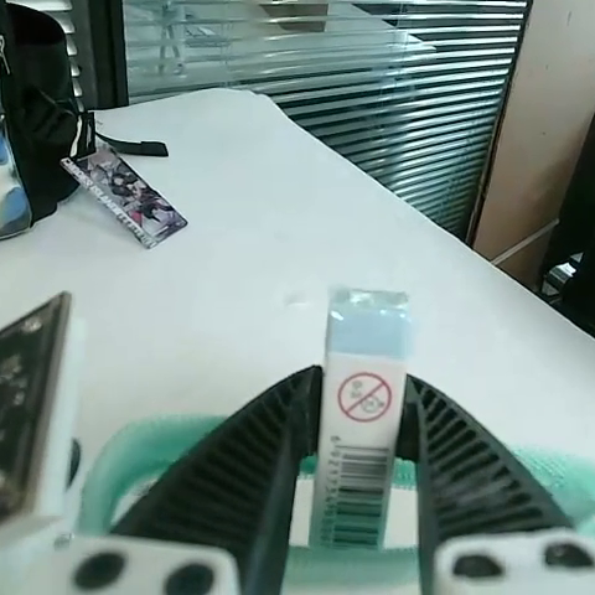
After rotating this photo by 180 degrees, is the eraser to the right or left of the printed tag at (124, 193)?
(A) right
(B) left
(B) left
If a robot used the eraser's position as its estimate of where the printed tag at (124, 193) is, which way would that estimate be off in the image, right or left?
(A) right
(B) left
(A) right
Imagine walking toward the camera from a point far beyond both objects along its line of sight. Which would you reach second, the eraser or the printed tag at (124, 193)?
(A) the eraser
(B) the printed tag
(A) the eraser
In a re-render with exponential distance fog, which would show weaker contrast, the eraser or the printed tag at (124, 193)?
(A) the eraser
(B) the printed tag
(B) the printed tag
